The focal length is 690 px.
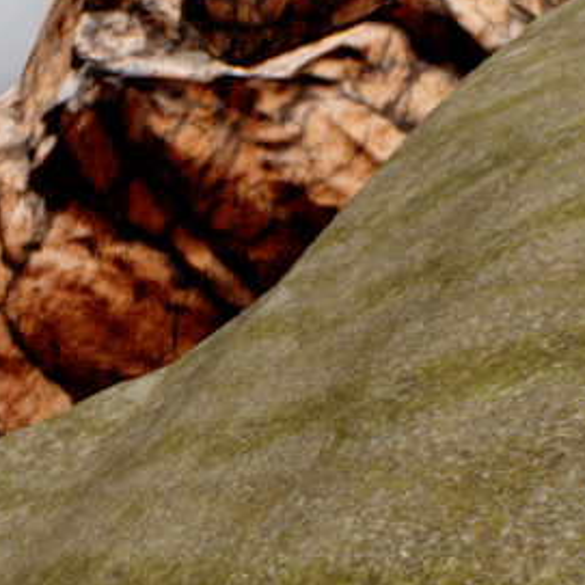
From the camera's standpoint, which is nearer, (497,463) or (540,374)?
(497,463)

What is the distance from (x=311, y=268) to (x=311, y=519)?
9.01 meters

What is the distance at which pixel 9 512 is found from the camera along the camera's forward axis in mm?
17712

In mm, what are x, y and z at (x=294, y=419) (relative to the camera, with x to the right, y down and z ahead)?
(14, 1737, 9360)

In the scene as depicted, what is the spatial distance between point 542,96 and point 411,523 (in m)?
11.7

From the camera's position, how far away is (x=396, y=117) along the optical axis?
2197cm

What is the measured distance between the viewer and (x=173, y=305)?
863 inches

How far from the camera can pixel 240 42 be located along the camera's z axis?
24291 millimetres

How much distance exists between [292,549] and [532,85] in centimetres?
1296

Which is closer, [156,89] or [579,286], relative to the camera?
[579,286]

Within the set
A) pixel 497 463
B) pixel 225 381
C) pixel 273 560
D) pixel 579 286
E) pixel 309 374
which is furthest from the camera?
pixel 225 381

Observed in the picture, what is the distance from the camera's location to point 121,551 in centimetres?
874

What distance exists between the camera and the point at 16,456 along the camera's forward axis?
20880mm

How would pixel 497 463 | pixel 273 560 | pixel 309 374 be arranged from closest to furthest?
1. pixel 497 463
2. pixel 273 560
3. pixel 309 374

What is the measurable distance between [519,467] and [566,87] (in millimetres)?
11108

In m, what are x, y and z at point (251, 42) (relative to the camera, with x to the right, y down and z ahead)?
(-1.55, -7.70, 24.18)

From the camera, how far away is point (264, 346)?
43.4ft

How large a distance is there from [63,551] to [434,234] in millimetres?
8159

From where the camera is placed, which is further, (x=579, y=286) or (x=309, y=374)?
(x=309, y=374)

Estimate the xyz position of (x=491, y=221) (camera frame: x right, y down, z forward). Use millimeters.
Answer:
(2798, -916, 11295)

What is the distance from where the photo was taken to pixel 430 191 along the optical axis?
47.9ft

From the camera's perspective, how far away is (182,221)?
21951mm

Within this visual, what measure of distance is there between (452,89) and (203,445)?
1506cm
